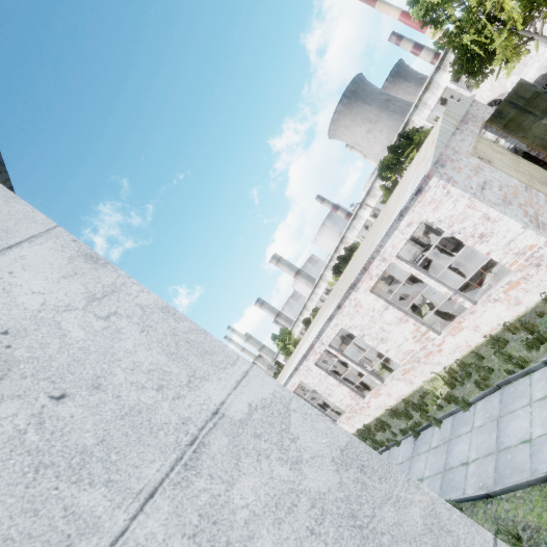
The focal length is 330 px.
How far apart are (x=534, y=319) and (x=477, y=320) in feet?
6.25

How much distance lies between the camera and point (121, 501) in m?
1.19

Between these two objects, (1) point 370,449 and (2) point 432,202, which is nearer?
(1) point 370,449

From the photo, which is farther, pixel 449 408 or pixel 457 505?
pixel 449 408

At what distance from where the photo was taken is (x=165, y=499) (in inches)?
48.1

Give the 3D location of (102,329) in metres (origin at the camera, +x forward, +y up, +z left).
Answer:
(1.62, -0.27, 0.82)

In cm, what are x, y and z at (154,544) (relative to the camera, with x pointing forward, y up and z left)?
(113, -95, 42)

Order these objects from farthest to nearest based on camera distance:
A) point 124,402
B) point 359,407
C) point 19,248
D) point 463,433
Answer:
point 359,407
point 463,433
point 19,248
point 124,402

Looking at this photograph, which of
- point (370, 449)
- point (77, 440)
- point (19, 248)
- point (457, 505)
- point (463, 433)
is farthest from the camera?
point (463, 433)

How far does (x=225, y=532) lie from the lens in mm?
1197

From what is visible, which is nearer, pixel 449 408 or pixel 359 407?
pixel 449 408

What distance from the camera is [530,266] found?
9.62 meters

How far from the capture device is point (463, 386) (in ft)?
35.7

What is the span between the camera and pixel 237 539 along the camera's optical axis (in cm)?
119

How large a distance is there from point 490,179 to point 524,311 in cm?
442

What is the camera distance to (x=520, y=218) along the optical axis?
9.45 meters

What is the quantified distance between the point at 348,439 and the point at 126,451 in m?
0.99

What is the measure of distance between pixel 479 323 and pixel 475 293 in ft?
13.2

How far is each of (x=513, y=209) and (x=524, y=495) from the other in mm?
7531

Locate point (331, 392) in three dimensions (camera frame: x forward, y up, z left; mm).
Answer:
(18083, -6686, -3245)

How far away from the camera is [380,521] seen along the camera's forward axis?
135cm

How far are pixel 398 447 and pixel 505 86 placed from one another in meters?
37.6

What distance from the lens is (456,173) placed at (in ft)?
34.1
